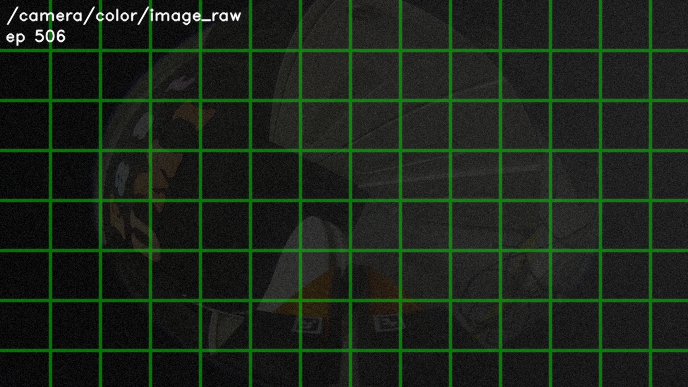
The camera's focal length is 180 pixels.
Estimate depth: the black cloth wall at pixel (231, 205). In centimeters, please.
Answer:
79.1 cm
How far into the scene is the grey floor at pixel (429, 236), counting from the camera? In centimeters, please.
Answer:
63.8 cm
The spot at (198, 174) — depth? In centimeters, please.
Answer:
67.1 cm
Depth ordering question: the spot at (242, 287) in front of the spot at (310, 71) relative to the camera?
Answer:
no
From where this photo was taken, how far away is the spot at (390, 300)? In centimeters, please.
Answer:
9.1 cm
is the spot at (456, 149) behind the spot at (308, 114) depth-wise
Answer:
no
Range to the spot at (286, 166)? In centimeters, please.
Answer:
90.5 cm
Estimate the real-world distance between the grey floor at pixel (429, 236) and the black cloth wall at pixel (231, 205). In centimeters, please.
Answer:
97.1 cm
